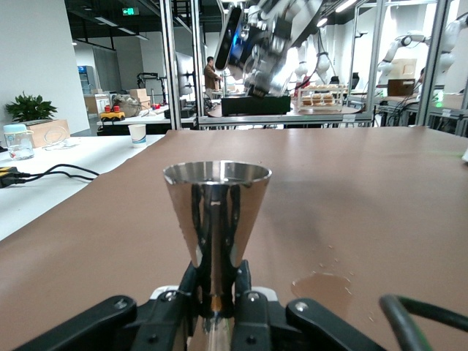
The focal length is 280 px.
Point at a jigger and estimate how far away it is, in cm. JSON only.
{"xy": [216, 195], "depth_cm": 10.0}
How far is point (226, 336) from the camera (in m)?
0.124
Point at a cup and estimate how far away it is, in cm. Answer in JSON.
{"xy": [18, 138], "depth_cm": 96.9}
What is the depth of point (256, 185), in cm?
10.5
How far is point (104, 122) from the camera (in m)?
1.969
